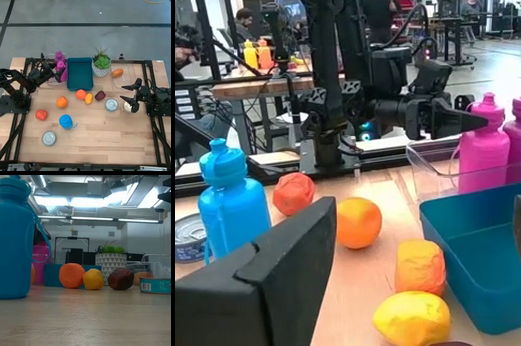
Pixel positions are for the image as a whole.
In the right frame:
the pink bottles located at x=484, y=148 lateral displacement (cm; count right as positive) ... +11.8
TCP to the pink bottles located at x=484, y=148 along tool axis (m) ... 0.386
